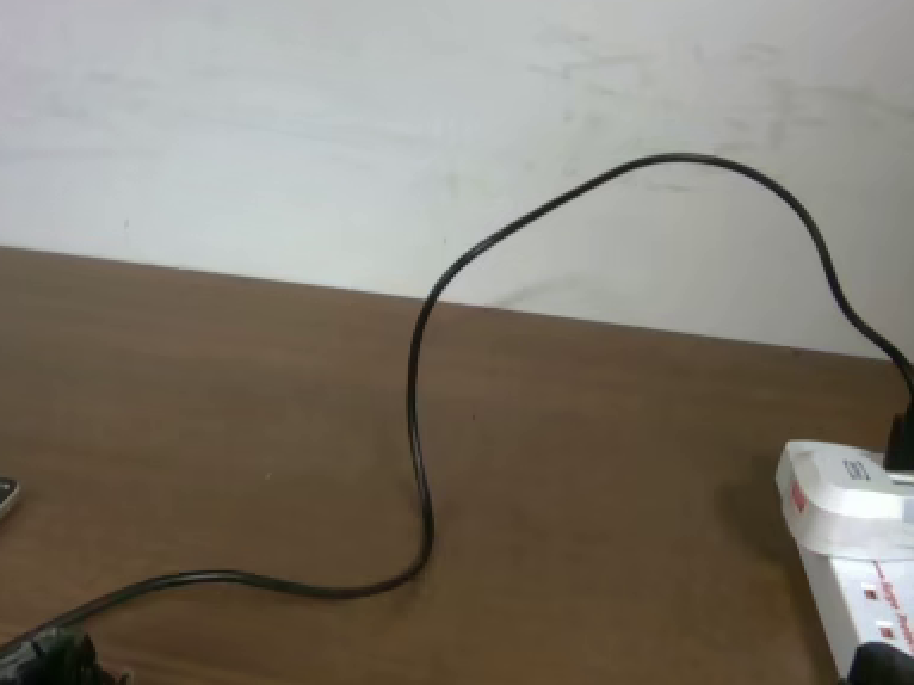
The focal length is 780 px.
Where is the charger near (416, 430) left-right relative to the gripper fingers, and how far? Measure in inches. left: 1.5 inches
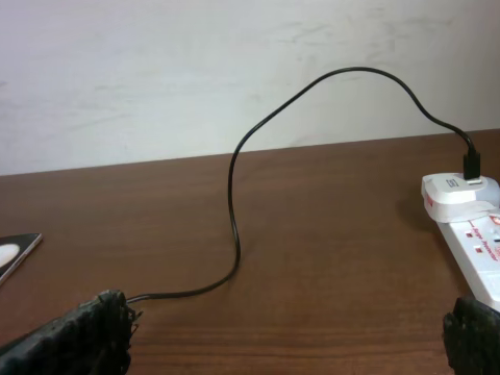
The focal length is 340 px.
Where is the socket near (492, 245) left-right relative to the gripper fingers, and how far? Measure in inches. right: 7.3 inches
